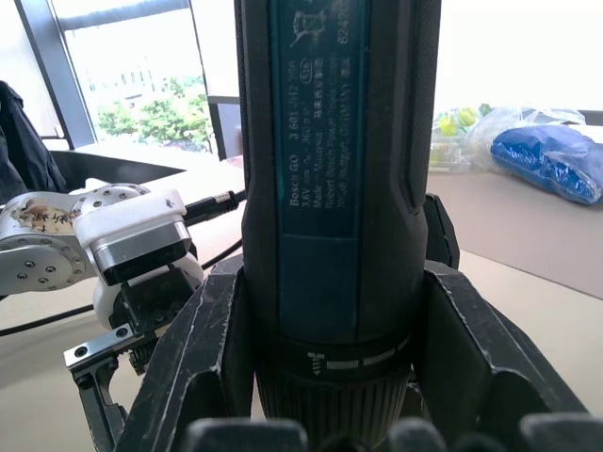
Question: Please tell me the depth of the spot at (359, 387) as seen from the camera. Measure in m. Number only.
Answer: 0.073

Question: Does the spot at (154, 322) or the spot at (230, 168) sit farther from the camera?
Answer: spot at (230, 168)

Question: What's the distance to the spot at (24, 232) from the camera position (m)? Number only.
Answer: 0.232

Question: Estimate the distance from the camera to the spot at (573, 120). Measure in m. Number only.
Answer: 0.558

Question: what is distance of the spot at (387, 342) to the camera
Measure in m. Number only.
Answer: 0.072

